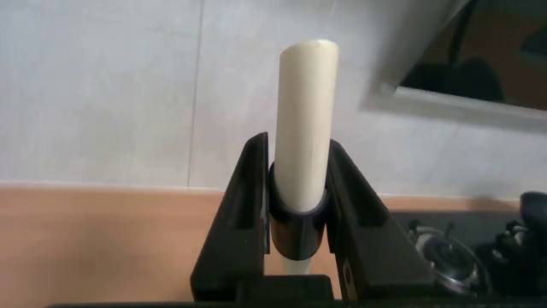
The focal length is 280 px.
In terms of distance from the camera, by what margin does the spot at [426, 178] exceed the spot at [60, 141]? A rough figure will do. Approximately 14in.
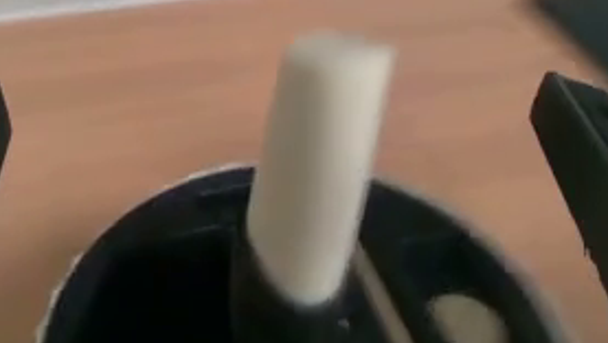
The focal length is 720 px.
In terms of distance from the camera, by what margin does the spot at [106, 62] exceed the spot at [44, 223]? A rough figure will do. Approximately 5in.
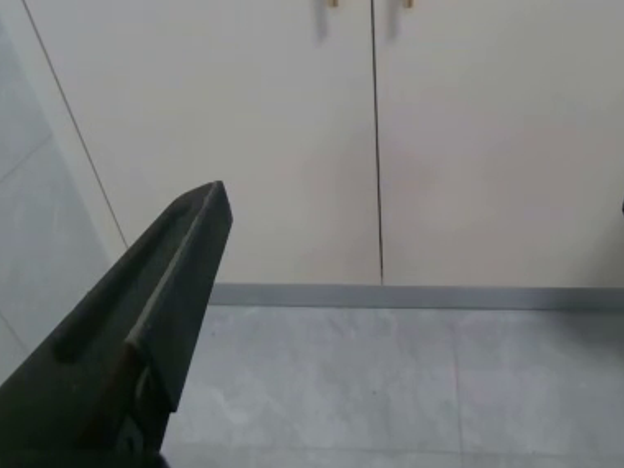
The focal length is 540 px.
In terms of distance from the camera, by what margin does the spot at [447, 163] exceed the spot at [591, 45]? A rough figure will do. Approximately 6in.
